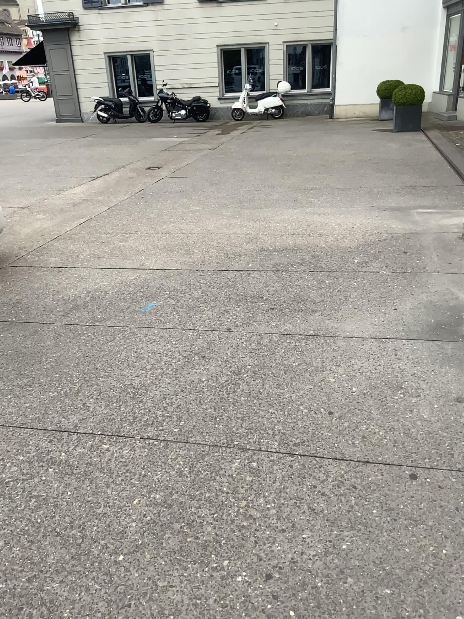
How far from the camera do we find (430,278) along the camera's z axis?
3943 millimetres

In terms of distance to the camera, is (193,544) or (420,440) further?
(420,440)

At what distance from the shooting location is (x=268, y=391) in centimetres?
270

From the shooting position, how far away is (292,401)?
2.61 m

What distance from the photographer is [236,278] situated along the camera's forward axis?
424cm

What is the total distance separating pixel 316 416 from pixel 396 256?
7.81 feet

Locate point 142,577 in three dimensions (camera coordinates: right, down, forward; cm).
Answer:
(-30, 93, 174)

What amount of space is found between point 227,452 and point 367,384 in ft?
2.85

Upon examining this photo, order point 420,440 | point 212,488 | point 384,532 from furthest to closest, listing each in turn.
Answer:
point 420,440, point 212,488, point 384,532

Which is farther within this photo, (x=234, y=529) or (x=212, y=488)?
(x=212, y=488)

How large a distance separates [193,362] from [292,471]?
1057mm

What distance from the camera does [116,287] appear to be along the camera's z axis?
13.9 feet

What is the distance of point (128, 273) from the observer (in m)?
4.52

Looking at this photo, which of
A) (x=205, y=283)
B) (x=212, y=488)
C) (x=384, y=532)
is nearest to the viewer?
(x=384, y=532)

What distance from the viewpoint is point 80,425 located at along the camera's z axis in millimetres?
2537

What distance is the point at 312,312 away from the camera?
11.7 feet

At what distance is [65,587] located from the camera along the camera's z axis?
173cm

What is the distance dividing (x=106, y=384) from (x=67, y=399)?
219mm

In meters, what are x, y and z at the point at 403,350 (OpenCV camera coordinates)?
(1.00, 0.28, 2.98)

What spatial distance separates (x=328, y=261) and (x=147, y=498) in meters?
2.88

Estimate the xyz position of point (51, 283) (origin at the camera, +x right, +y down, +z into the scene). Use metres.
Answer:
(-1.56, -0.17, 4.44)

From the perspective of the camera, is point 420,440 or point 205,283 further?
point 205,283

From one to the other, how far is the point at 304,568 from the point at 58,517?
96 centimetres
